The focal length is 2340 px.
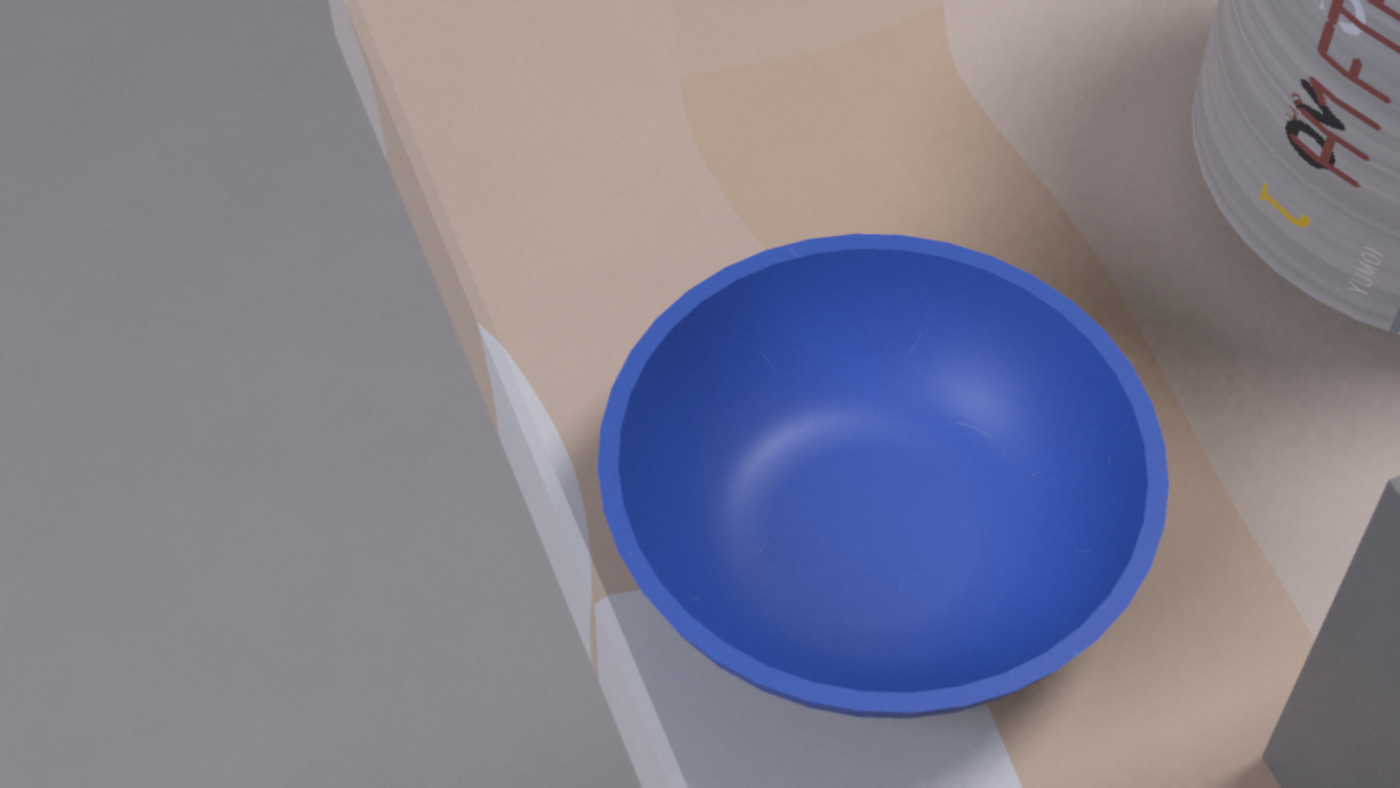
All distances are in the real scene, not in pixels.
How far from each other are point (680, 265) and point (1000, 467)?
0.218 feet

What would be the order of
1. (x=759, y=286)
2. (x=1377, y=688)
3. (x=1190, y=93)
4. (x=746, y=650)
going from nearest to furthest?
(x=1377, y=688) → (x=746, y=650) → (x=759, y=286) → (x=1190, y=93)

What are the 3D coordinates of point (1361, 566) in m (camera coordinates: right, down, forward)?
(0.083, 0.022, 0.293)

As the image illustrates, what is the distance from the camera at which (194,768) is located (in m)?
1.147

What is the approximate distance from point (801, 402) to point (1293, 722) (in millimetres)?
91

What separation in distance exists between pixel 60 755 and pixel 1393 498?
972 mm

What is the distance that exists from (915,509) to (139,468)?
94.7cm

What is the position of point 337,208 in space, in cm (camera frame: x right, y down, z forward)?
(-20.9, -10.7, 134.9)

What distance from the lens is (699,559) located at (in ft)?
1.150

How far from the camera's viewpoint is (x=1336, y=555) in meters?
0.361

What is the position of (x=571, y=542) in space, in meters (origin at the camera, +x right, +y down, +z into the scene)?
(-0.020, 0.023, 0.363)

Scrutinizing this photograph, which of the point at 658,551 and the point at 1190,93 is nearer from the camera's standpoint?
the point at 658,551

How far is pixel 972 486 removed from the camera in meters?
0.363

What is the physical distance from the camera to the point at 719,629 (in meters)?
0.338

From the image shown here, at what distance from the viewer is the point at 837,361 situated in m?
0.369

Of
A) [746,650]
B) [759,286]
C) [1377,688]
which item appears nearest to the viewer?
[1377,688]

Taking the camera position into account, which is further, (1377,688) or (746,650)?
(746,650)

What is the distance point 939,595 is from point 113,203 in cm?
107.6

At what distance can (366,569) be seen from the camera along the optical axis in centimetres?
121.2

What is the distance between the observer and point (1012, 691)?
31.8 centimetres

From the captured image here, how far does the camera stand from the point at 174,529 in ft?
4.019

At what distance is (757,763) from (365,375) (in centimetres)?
96.3

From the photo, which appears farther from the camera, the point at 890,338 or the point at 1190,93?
the point at 1190,93
